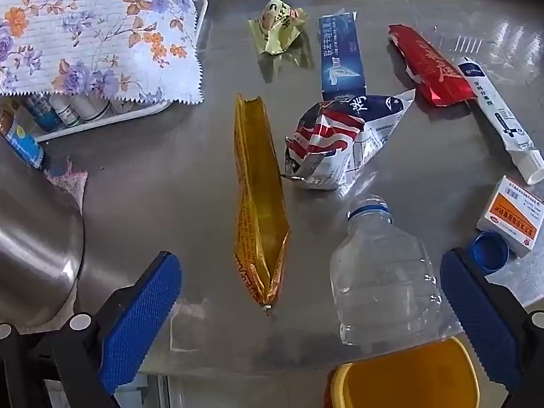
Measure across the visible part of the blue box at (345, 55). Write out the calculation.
Actual size: about 3.9 cm
Opposite edges: (321, 59), (359, 53)
Size in the image = sqrt((359 - 321)^2 + (59 - 53)^2) = 38 px
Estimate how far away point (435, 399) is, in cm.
47.6
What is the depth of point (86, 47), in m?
0.261
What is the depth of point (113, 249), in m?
0.236
